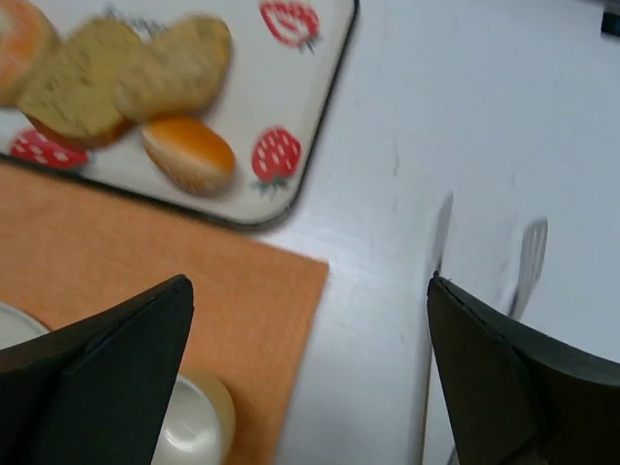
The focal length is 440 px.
Give the pixel coordinates of a bun. Answer: (188, 152)
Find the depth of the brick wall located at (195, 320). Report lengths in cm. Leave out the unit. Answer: Brick wall not visible
